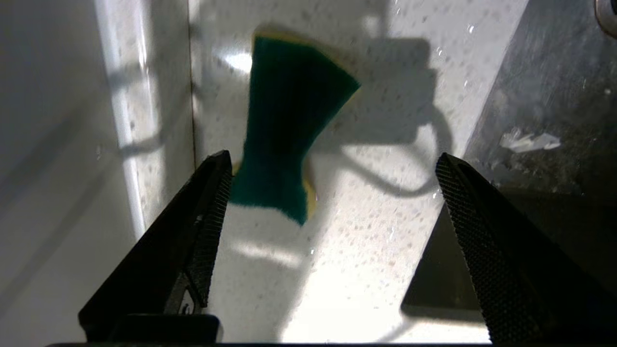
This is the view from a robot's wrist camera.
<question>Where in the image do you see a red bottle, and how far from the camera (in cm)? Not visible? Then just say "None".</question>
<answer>None</answer>
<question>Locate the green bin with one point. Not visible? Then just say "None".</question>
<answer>None</answer>
